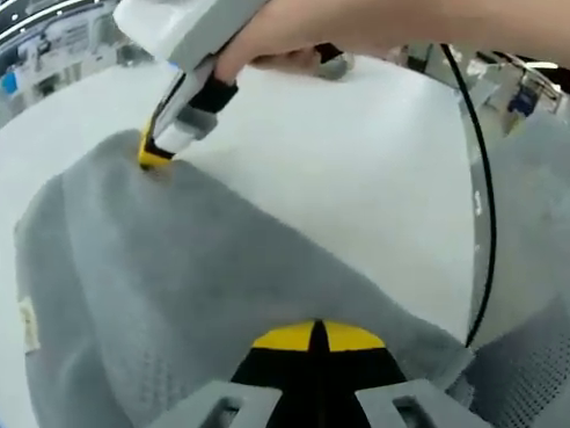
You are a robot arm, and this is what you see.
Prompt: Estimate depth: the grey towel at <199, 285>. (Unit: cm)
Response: About 12.4 centimetres

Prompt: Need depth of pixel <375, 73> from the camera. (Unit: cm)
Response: About 75.7 centimetres

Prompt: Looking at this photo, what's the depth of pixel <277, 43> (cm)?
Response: About 10.0 centimetres

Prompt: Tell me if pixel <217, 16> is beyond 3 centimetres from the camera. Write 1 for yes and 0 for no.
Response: 1

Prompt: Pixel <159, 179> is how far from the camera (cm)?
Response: About 17.4 centimetres

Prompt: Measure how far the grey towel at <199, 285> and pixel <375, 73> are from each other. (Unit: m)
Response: About 0.921 metres

